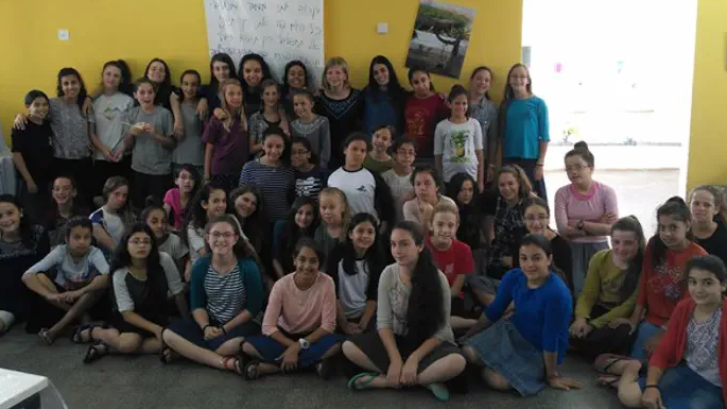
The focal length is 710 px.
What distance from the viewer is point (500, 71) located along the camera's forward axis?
5137mm

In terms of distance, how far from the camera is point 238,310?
357 centimetres

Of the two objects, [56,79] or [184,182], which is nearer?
[184,182]

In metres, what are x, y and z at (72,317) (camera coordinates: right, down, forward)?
(-1.58, 0.61, 3.85)

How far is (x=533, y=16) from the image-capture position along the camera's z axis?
9.41 m

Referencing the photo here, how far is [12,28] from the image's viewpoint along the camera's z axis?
5.37 metres

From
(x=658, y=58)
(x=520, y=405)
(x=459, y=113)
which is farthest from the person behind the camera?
(x=658, y=58)

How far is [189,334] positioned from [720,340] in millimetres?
2352

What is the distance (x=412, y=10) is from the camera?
16.8 ft

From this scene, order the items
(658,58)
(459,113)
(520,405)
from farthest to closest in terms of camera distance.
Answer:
(658,58), (459,113), (520,405)

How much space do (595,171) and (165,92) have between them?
6.56 metres

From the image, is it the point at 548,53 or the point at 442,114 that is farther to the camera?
the point at 548,53

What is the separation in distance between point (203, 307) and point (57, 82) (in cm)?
267

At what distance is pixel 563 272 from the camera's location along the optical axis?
3812mm

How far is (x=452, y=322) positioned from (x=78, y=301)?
2.04 meters

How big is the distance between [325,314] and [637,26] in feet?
25.1

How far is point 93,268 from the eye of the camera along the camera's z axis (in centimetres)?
399

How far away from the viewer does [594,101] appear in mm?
9862

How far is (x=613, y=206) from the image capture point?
4.21 m

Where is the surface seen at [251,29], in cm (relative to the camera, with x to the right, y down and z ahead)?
(-81, -127, 514)

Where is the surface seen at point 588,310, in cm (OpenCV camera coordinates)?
(113, 53, 358)

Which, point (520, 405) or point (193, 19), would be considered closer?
point (520, 405)

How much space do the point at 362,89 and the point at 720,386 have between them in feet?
9.72
